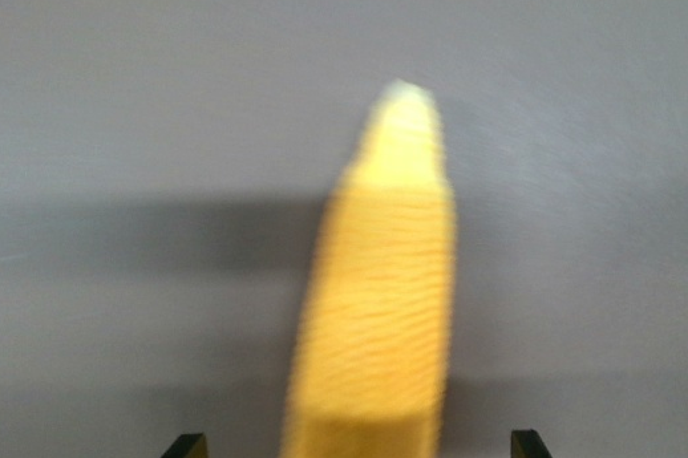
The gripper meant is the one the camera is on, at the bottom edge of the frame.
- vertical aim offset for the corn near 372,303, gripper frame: 43 millimeters up
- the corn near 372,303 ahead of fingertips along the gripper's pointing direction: 9 millimeters
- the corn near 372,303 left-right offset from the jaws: 4 millimeters to the right
